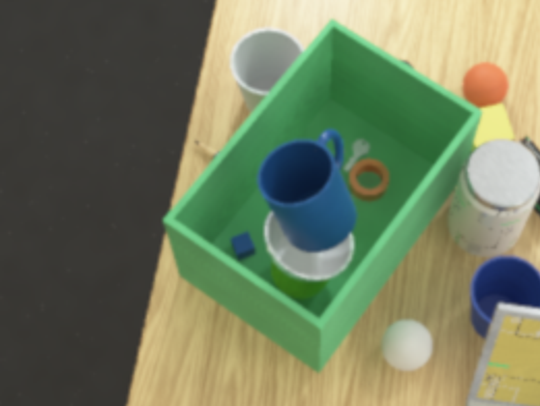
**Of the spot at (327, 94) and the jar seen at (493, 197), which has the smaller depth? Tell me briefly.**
The jar seen at (493, 197), it seems.

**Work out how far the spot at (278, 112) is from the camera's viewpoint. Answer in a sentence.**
It's roughly 129 cm from the lens.

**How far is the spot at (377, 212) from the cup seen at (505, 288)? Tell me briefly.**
approx 18 cm

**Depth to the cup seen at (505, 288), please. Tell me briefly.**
Looks like 131 cm.

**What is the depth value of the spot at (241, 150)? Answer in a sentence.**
Its depth is about 125 cm.

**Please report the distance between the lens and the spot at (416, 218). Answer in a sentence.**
The camera is 126 cm from the spot at (416, 218).

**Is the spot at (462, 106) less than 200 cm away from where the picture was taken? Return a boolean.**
True

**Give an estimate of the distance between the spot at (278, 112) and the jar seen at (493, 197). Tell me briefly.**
Just about 26 cm.

